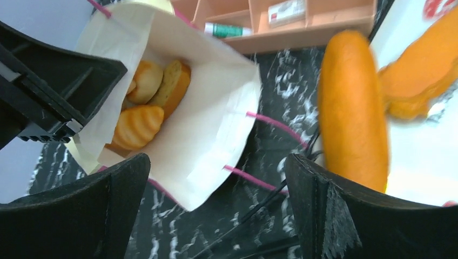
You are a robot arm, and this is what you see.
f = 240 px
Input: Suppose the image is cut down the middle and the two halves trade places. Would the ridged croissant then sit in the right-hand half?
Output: yes
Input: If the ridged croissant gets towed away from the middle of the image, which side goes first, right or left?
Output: left
